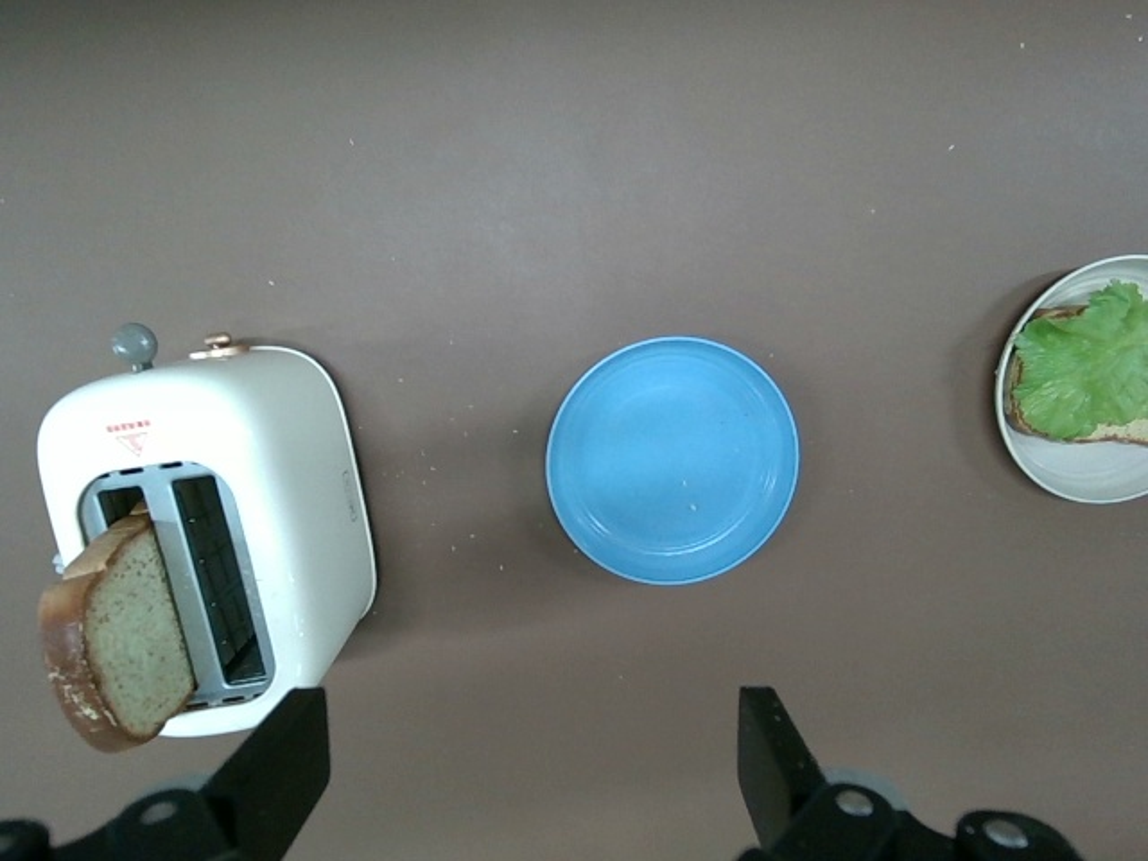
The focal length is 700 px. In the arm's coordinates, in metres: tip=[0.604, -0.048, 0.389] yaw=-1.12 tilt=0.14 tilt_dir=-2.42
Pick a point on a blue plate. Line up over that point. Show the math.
Blue plate: at (671, 452)
Where the gripper would land: (548, 407)
Gap right in the picture ~ 0.097 m
Gap up in the picture ~ -0.038 m
Picture right, in the arm's axes = (cos(yaw), sin(yaw)) = (cos(-1.12), sin(-1.12)) = (0.436, -0.900)
Picture up, in the arm's axes = (-sin(yaw), cos(yaw)) = (0.900, 0.436)
Move = gap right * picture right + gap up * picture up = 0.097 * (0.436, -0.900) + (-0.038) * (0.900, 0.436) = (0.008, -0.104) m
New position = tip + move = (0.604, -0.048) + (0.008, -0.104) = (0.612, -0.152) m
Length of the move = sqrt(0.008**2 + (-0.104)**2) = 0.104 m
Already lined up (within 0.02 m)? 0.104 >= 0.02, so no
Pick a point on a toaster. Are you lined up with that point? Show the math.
Toaster: at (228, 438)
Where the gripper would land: (548, 407)
Gap right in the picture ~ -0.176 m
Gap up in the picture ~ 0.016 m, after correcting for the viewing angle (in raw pixels, the point is below the landing spot)
Picture right, in the arm's axes = (cos(yaw), sin(yaw)) = (cos(-1.12), sin(-1.12)) = (0.436, -0.900)
Picture up, in the arm's axes = (-sin(yaw), cos(yaw)) = (0.900, 0.436)
Move = gap right * picture right + gap up * picture up = -0.176 * (0.436, -0.900) + 0.016 * (0.900, 0.436) = (-0.062, 0.165) m
New position = tip + move = (0.604, -0.048) + (-0.062, 0.165) = (0.542, 0.117) m
Length of the move = sqrt((-0.062)**2 + 0.165**2) = 0.176 m
Lined up (within 0.02 m)? 0.176 >= 0.02, so no
